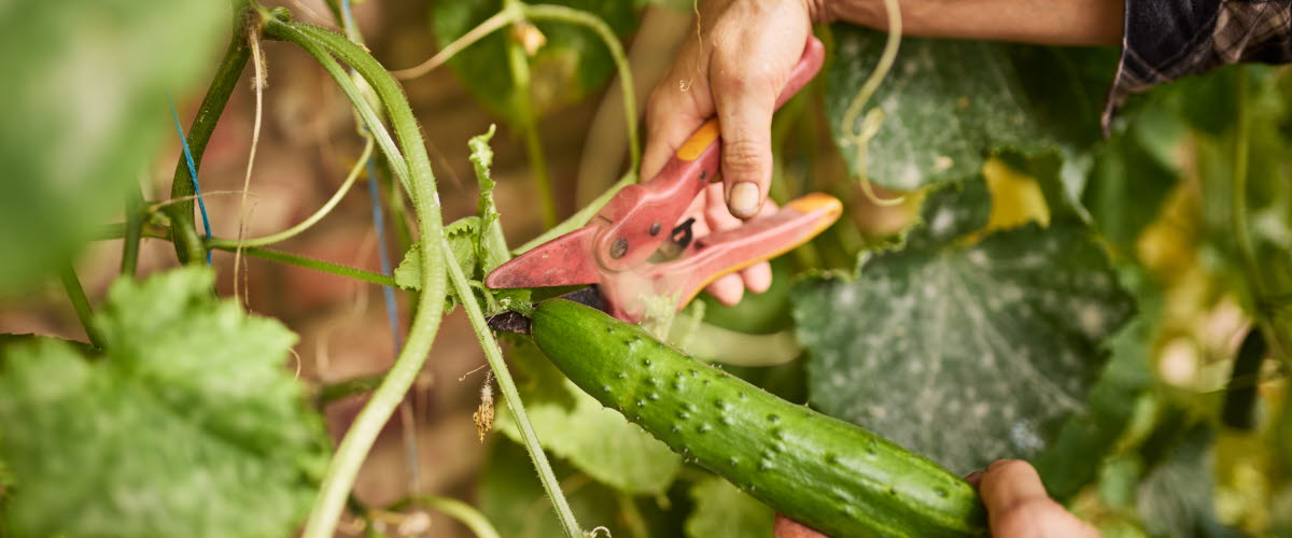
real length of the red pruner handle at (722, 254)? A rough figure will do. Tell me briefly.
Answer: About 12 centimetres, I think.
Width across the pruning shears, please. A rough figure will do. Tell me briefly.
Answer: Something like 5 centimetres.
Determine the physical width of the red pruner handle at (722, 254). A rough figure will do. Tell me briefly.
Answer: 2 centimetres, roughly.
